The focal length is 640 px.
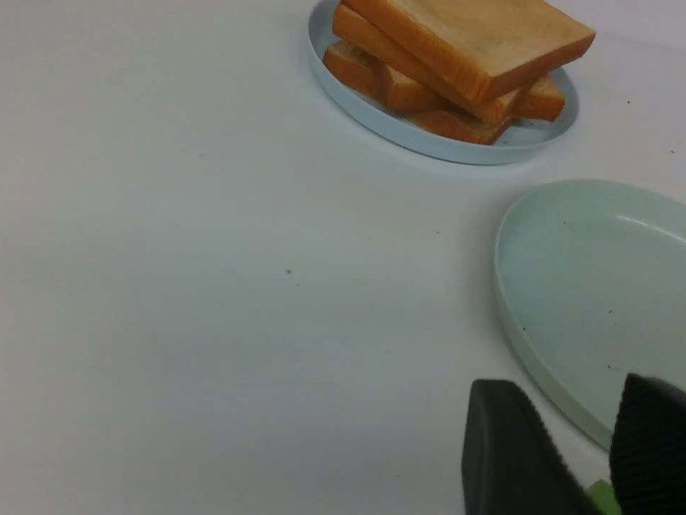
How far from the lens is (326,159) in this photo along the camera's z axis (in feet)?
1.212

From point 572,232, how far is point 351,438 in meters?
0.195

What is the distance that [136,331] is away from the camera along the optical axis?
259mm

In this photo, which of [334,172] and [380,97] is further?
[380,97]

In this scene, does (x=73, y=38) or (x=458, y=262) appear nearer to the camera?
(x=458, y=262)

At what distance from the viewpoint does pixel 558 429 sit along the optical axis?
27.8 cm

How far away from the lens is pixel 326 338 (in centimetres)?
28.1

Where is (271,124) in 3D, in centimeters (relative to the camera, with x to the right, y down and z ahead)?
(-4.2, -7.9, 38.0)

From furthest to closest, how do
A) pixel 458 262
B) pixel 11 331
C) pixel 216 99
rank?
pixel 216 99 → pixel 458 262 → pixel 11 331

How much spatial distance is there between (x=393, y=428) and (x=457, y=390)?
1.48 inches

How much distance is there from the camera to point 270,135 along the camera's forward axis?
14.66 inches

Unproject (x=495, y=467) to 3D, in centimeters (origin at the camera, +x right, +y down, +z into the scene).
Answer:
(2.1, 2.9, 9.0)

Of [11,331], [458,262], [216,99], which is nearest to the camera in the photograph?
[11,331]

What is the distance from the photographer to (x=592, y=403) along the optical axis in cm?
28.8

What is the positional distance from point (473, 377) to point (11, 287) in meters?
0.198

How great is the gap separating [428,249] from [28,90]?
0.231 meters

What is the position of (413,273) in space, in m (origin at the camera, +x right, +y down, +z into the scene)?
(0.035, 0.008, 0.323)

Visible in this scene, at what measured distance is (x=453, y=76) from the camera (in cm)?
36.6

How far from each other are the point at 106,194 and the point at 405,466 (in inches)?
7.31

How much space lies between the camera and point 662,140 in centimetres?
48.4

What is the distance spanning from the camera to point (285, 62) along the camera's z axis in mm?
432

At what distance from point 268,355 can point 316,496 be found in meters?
0.062
